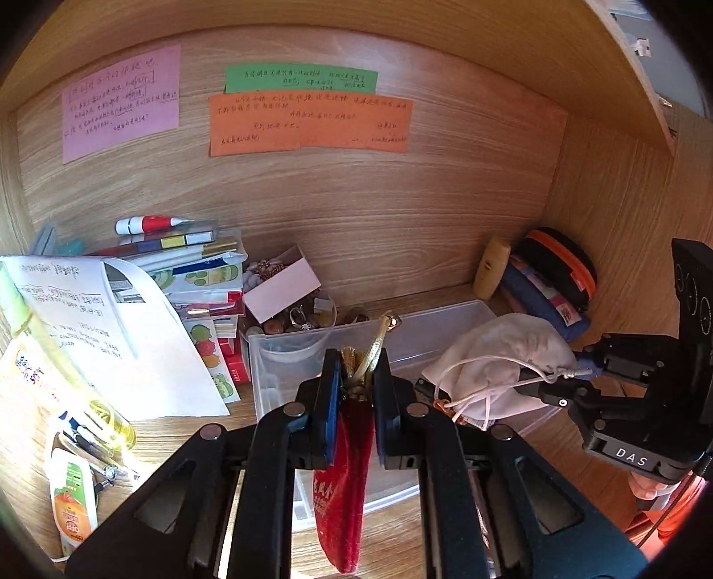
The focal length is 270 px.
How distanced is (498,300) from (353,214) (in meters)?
0.29

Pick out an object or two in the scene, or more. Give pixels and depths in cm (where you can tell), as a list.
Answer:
- white pouch [499, 361]: 13.4 cm
- red pouch [346, 463]: 8.9 cm
- clear bin [312, 348]
- tabletop [170, 437]: 19.6 cm
- white box [281, 285]: 24.3 cm

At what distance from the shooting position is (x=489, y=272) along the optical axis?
39.0 cm

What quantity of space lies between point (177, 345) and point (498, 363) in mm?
208

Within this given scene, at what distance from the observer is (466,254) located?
41.1 centimetres

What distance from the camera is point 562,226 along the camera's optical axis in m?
0.38

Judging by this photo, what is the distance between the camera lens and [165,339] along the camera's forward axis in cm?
15.5

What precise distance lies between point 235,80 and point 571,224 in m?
0.51

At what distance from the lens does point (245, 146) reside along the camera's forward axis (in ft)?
0.71

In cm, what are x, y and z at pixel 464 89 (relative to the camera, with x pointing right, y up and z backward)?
(12.8, 23.6, -24.2)

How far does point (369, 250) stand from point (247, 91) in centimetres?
23.3

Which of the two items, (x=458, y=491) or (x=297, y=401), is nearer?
(x=458, y=491)

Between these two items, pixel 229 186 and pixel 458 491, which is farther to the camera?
pixel 229 186

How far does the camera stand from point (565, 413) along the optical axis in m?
0.25

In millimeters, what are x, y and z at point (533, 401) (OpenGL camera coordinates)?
(109, -70, -134)

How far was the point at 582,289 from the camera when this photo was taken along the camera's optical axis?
1.012 feet

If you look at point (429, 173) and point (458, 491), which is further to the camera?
point (429, 173)

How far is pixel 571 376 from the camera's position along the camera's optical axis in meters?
0.12
